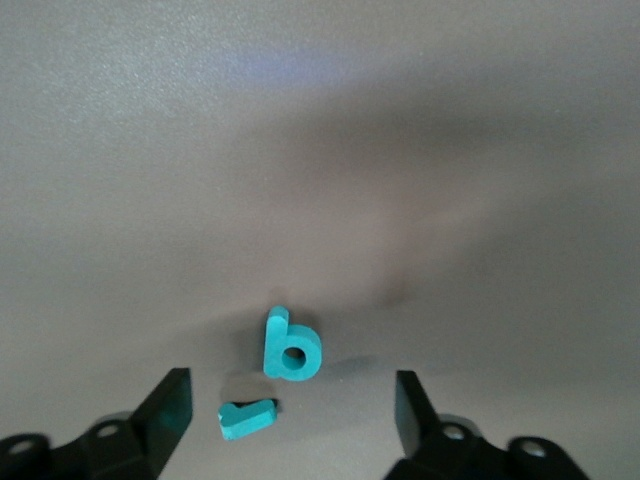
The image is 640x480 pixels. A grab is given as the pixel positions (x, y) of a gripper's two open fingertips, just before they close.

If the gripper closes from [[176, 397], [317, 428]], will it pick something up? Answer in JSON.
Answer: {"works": true}

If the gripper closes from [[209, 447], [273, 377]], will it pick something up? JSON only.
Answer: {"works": false, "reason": "slips"}

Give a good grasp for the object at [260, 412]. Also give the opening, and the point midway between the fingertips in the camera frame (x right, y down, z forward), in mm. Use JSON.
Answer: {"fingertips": [[241, 386], [255, 436]], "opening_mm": 31, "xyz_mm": [-35, 80, 181]}

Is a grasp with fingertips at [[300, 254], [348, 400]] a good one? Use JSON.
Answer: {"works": false, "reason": "slips"}

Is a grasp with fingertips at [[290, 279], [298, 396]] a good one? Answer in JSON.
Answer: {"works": true}

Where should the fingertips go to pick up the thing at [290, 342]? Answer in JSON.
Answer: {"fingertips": [[242, 337], [346, 347]]}

